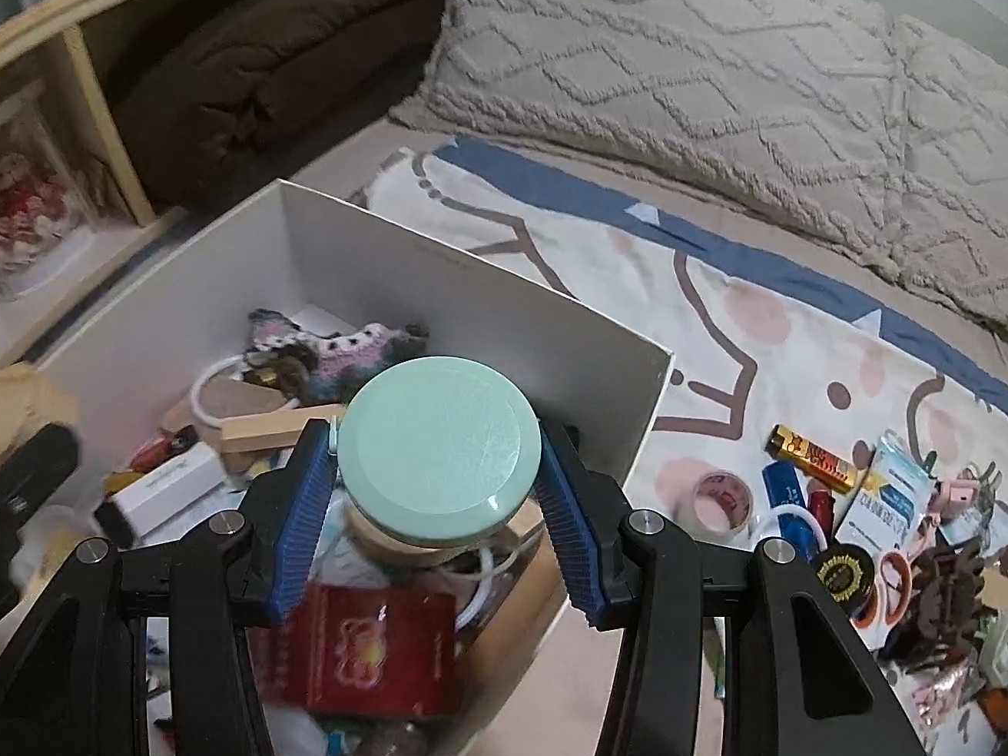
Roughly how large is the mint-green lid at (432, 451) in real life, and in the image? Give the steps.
Physical size ≈ 4.7 cm
Endpoints: (338, 451), (540, 451)
Apparent size = 540 - 338 = 202 px
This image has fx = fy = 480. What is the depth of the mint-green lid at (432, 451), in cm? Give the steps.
Distance = focal length × physical size / apparent size = 480 × 4.7 / 202 = 11.2 cm
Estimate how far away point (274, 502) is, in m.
0.081
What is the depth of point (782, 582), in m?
0.052
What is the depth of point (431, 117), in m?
0.593
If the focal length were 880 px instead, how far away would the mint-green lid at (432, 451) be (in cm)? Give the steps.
Distance = focal length × physical size / apparent size = 880 × 4.7 / 202 = 20.5 cm
